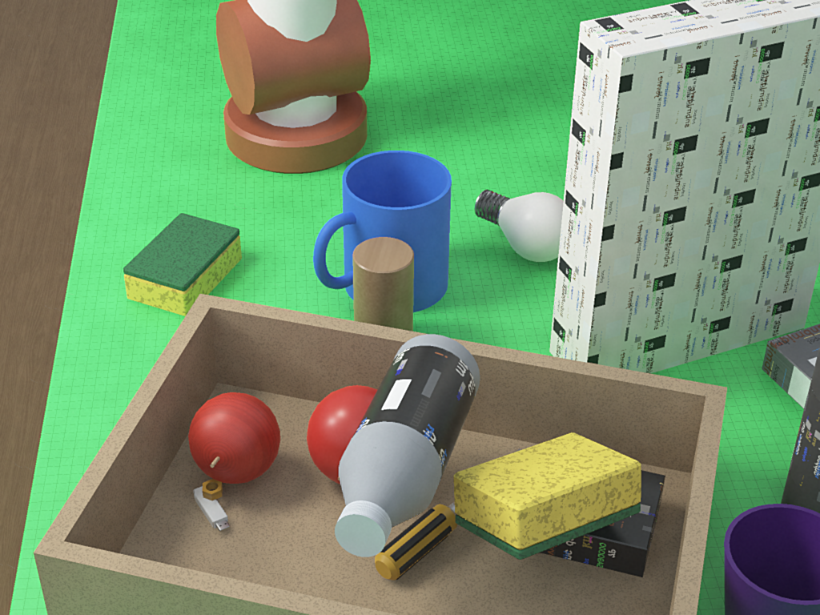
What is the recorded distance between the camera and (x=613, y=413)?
3.147ft

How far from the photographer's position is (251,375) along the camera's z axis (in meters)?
1.03

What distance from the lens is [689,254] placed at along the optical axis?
1.00 m

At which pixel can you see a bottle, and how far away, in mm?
(404,440), 819 mm

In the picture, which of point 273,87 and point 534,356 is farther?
point 273,87

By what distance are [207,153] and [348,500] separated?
58.4cm

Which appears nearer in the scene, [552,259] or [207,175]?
[552,259]

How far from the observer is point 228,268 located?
115.3cm

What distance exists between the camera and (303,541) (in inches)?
36.18

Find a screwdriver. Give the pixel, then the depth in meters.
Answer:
(416, 541), 0.893 meters

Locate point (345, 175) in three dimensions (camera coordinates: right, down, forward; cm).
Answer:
(-5.1, -10.3, 109.1)

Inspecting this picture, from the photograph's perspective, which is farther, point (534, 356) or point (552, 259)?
point (552, 259)

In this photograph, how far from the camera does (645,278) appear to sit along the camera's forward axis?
3.269ft

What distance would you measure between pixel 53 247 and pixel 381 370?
173.2 centimetres

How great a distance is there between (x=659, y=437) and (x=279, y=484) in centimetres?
26.5

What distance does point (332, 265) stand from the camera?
1.17m

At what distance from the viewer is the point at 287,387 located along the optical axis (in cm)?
102.7

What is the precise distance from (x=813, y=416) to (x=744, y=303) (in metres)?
0.20

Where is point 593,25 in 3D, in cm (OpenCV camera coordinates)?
(12.0, -18.4, 90.4)
